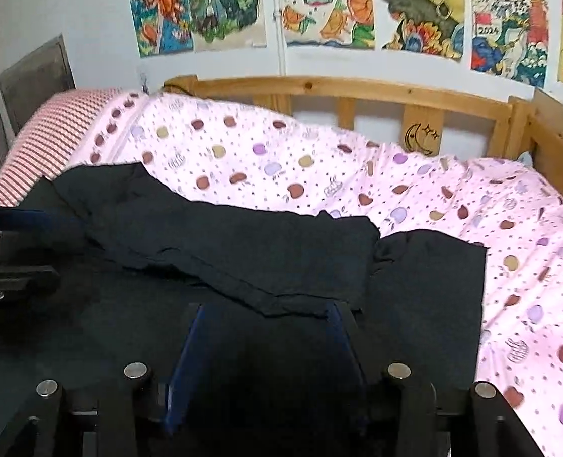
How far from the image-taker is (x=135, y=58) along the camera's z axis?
954 mm

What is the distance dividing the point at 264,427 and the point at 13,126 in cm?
223.4

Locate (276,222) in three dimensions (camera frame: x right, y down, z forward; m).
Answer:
(-0.004, -0.005, 0.243)

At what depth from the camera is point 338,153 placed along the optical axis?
0.37 m

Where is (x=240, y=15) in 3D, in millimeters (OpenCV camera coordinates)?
(-113, -646, 770)

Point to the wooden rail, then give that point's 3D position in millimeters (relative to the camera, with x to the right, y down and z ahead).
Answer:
(362,87), at (225, -385, 767)

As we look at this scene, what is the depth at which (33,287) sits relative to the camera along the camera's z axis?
0.12 metres

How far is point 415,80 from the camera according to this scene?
29.31 inches

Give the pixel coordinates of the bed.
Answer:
[538,245]

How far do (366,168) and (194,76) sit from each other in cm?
79.1

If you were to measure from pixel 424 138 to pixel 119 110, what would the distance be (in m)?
0.76

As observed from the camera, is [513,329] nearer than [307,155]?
Yes

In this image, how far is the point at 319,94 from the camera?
0.81 meters

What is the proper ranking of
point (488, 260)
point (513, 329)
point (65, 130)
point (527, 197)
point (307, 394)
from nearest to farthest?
point (307, 394) < point (513, 329) < point (488, 260) < point (527, 197) < point (65, 130)

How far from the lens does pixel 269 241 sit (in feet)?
0.75

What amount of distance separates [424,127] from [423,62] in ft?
0.61

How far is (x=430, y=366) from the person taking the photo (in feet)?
0.51

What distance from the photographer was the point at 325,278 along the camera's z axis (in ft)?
0.67

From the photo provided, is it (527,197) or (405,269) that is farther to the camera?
(527,197)
